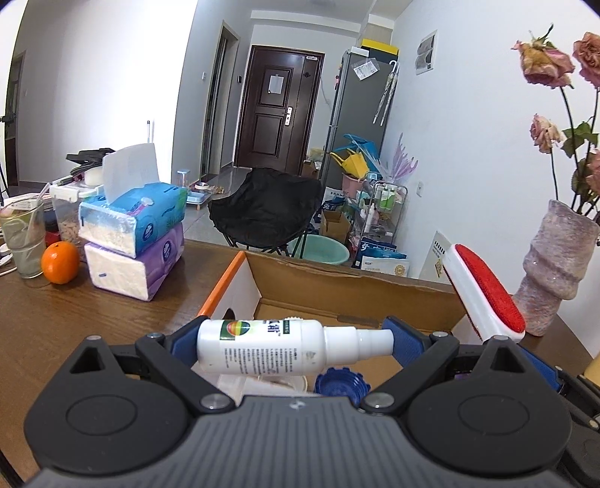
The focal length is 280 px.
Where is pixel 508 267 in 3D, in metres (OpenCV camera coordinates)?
(0.730, 0.058, 0.781)

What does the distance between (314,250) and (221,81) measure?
9.687ft

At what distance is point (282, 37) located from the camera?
346.9 centimetres

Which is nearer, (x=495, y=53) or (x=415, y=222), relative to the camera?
(x=495, y=53)

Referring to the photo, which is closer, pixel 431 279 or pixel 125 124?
pixel 431 279

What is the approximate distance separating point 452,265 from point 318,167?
3.69m

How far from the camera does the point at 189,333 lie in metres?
0.11

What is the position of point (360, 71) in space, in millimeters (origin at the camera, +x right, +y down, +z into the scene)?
(607, -1761, 2322)

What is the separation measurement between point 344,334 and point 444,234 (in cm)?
135.6

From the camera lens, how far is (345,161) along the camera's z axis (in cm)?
246.4

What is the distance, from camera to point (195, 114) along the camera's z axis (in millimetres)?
2611

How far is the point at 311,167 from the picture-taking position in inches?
162.35

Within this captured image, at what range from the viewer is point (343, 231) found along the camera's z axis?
2.13 meters

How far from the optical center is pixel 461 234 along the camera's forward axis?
1.12 meters

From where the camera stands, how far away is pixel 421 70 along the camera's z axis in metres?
1.67

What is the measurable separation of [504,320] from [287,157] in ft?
14.88

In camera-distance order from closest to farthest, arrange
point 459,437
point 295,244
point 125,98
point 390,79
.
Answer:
point 459,437
point 295,244
point 125,98
point 390,79

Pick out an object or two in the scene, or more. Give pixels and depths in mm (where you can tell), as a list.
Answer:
- wooden table [75, 322]: 247 mm
- blue cap [339, 384]: 241 mm
- white spray bottle [277, 347]: 113 mm
- glass [20, 236]
- open cardboard box [352, 285]: 338 mm
